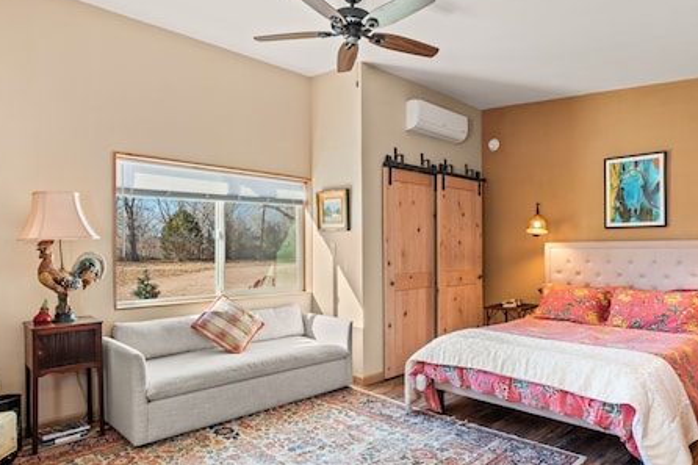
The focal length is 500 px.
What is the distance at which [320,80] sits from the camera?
5.23 metres

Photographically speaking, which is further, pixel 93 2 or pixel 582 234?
pixel 582 234

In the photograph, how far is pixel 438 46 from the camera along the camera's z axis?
164 inches

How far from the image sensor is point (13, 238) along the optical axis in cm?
360

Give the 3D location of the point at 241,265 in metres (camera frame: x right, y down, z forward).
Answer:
(-1.01, 0.32, 4.95)

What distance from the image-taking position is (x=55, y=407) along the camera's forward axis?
3.72 meters

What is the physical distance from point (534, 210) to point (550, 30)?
2367 millimetres

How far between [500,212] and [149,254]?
3.85 metres

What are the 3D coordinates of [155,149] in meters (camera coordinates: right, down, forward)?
(-1.54, -0.67, 4.26)

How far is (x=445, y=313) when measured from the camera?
5.44m

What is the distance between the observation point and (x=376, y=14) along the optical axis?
9.71 ft

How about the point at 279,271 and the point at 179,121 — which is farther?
the point at 279,271

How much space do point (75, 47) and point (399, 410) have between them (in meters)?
3.61

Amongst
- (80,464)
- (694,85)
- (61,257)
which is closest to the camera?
(80,464)

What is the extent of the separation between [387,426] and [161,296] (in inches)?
87.5

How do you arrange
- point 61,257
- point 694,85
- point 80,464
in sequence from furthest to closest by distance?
point 694,85 > point 61,257 > point 80,464

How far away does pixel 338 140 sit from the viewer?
4994 millimetres

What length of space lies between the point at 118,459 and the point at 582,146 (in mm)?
5019

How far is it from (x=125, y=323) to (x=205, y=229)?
1081 millimetres

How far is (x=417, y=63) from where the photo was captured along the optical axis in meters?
4.62

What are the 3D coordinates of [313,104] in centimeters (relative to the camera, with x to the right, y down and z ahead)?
(-34, -133, 530)

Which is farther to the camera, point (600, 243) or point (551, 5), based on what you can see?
point (600, 243)

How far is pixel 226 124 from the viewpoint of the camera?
469cm
